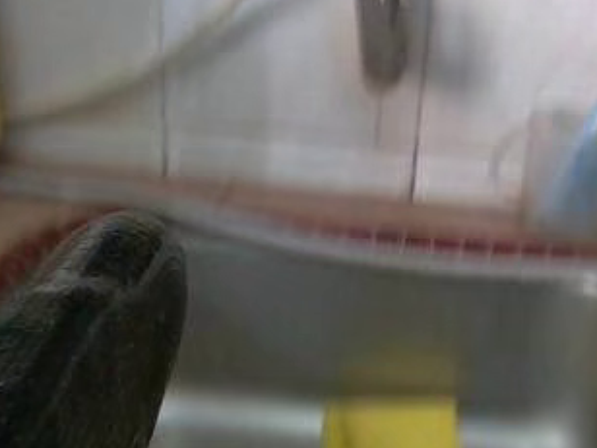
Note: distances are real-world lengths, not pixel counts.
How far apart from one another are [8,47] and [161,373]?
55.5cm

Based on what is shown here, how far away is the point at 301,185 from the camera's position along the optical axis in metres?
0.594

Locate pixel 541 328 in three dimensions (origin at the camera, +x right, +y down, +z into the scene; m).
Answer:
(0.162, 0.070, 0.503)

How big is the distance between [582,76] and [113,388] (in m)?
0.513

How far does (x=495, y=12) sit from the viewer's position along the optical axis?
0.522 metres

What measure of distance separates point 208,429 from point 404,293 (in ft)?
0.570

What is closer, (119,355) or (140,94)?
(119,355)

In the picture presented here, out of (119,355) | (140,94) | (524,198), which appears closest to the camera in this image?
(119,355)

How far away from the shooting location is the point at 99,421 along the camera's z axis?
2.97 inches

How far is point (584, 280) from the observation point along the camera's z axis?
1.567 ft

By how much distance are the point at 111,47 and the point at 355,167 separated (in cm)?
20.0

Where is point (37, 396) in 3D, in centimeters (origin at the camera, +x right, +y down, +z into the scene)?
(-2.1, 1.4, 6.6)

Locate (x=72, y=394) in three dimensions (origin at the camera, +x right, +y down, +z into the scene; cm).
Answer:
(-1.9, 1.5, 6.9)

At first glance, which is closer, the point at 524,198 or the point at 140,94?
the point at 524,198

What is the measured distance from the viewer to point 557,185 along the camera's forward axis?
0.495m

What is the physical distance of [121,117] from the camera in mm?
600

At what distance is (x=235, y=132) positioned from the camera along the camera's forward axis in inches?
23.23

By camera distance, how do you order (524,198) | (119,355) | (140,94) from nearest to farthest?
(119,355)
(524,198)
(140,94)

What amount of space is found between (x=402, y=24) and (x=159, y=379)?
45.4cm

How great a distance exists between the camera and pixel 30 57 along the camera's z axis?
23.33 inches

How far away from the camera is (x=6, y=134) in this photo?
2.027ft

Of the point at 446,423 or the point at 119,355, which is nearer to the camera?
the point at 119,355

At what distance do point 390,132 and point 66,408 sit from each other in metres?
0.516
